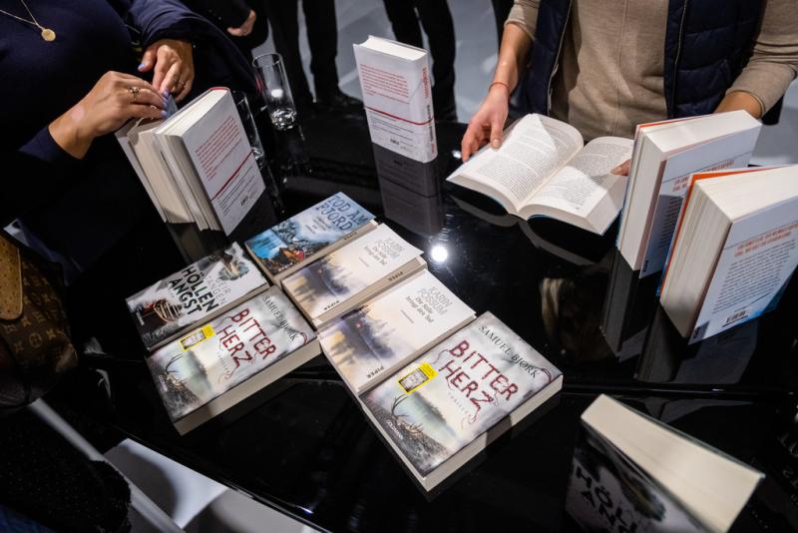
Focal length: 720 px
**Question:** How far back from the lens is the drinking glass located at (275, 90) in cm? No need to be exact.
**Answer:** 123 centimeters

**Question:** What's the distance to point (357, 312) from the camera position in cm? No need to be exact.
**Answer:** 85 centimeters

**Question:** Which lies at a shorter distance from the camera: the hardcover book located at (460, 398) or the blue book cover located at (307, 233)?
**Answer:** the hardcover book

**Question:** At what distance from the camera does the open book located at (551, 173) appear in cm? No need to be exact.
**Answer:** 101 centimeters

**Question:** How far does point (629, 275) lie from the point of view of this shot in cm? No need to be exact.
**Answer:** 89 centimeters

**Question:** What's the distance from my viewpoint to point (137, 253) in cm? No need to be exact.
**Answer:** 103 centimeters

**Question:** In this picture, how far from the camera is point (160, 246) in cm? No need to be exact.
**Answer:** 104 centimeters

